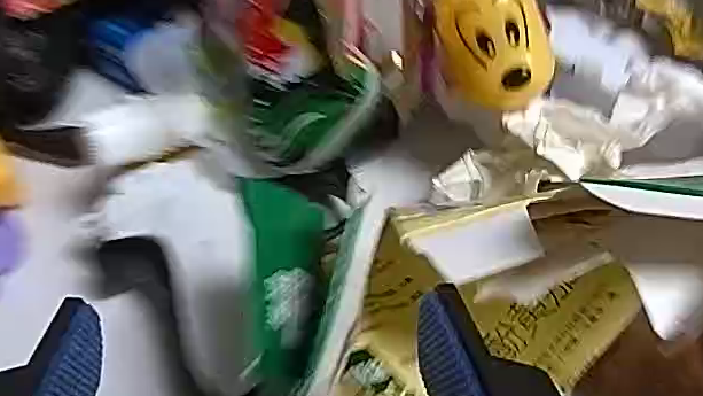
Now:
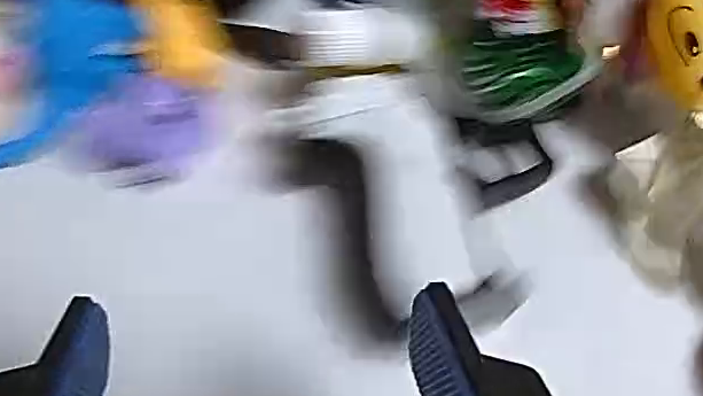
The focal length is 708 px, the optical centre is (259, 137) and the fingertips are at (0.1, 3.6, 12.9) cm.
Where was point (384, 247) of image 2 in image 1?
[198, 341]
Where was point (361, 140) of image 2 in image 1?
[163, 232]
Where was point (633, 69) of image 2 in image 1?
[431, 85]
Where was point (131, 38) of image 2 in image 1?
out of view
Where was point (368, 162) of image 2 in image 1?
[172, 254]
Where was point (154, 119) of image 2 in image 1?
out of view
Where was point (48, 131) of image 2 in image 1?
out of view
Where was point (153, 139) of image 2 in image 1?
out of view
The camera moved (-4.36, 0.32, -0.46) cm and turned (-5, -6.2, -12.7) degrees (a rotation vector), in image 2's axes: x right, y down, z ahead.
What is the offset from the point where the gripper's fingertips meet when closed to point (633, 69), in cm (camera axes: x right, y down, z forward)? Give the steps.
Match in image 1: (431, 85)
Lens distortion: too large to triangulate
Depth by eye ≈ 21.2 cm
Right of the camera ≈ 12.5 cm
Down from the camera ≈ -2.3 cm
Offset = (right, down, depth) - fingertips = (12.5, -2.3, 21.2) - (0.1, 3.6, 12.9) = (12.4, -5.9, 8.3) cm
Between the fingers? no
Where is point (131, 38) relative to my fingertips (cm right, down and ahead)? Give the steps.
Match in image 1: out of view, so can't triangulate
Depth by eye ≈ 24.8 cm
Right of the camera = (x - centre x) * depth / focal length = (131 - 259) * 24.8 / 708 = -4.5 cm
Down from the camera = (y - centre y) * depth / focal length = (38 - 137) * 24.8 / 708 = -3.5 cm
Offset = (right, down, depth) - fingertips = (-4.5, -3.5, 24.8) - (0.1, 3.6, 12.9) = (-4.6, -7.1, 11.9) cm
Between the fingers? no
